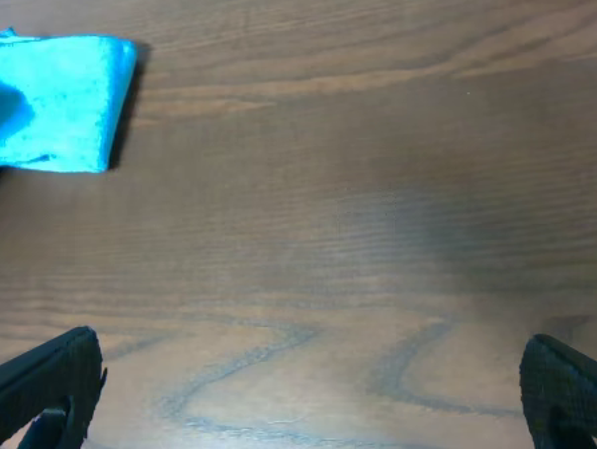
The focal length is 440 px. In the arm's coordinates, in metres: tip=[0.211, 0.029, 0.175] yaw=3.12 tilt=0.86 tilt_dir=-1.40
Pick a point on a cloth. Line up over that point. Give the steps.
Cloth: at (52, 81)
Where the gripper would land: (375, 384)
Error right in the picture: about -0.255 m
Error up in the picture: about 0.237 m
Picture right, in the arm's axes = (cos(yaw), sin(yaw)) = (cos(3.12), sin(3.12)) = (-1.000, 0.022)
Picture up, in the arm's axes = (-sin(yaw), cos(yaw)) = (-0.022, -1.000)
Move = error right * picture right + error up * picture up = -0.255 * (-1.000, 0.022) + 0.237 * (-0.022, -1.000) = (0.250, -0.243) m
New position = tip + move = (0.211, 0.029) + (0.250, -0.243) = (0.461, -0.214) m
Distance to move = sqrt(0.250^2 + (-0.243)^2) = 0.349 m
Lined up before the move (within 0.02 m)? 0.349 >= 0.02, so no
